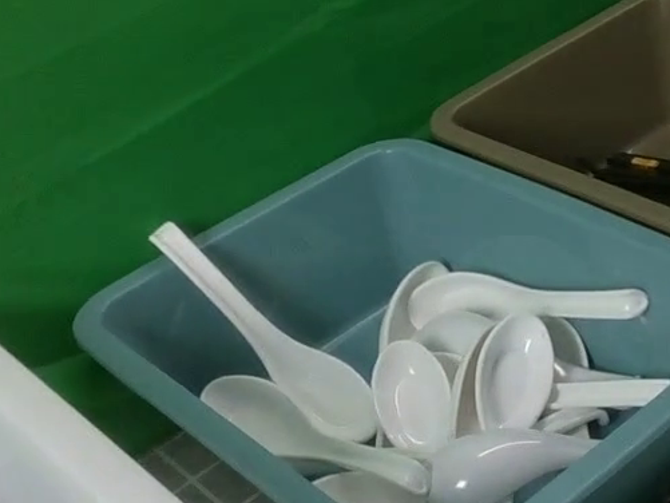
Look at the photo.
which is nearer, the spot at pixel [54, 443] or the spot at pixel [649, 383]
spot at pixel [54, 443]
Determine whether the spot at pixel [423, 125] is positioned at a distance of less than 200 cm from the camera.
yes
Which is nearest the camera out of the spot at pixel [626, 232] and the spot at pixel [224, 185]?
spot at pixel [626, 232]
Estimate the camera's range to the spot at pixel [328, 91]. Report lengths in centimetres. Just the number.
71.0
